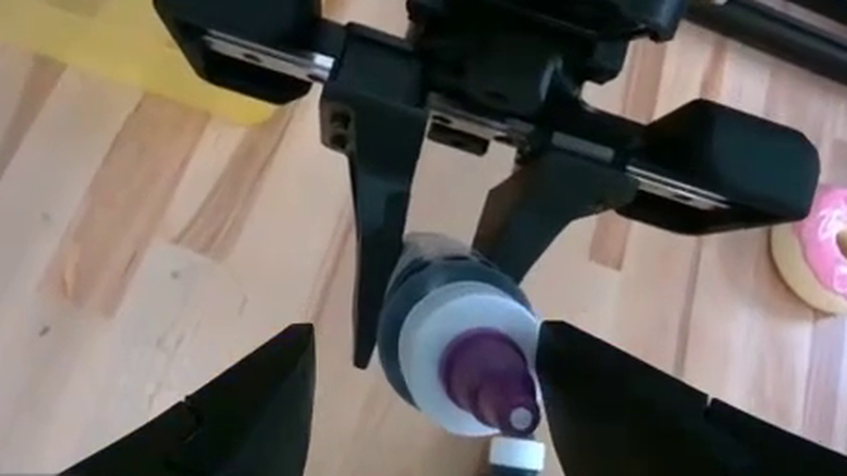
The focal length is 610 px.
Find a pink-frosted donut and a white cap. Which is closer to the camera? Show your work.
Pink-frosted donut: at (840, 253), depth ~ 36.9 cm
White cap: at (518, 452), depth ~ 30.2 cm
Compare the depths: 30.2 < 36.9
Answer: white cap
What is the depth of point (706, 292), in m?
0.375
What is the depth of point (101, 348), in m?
0.312
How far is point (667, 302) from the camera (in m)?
0.370
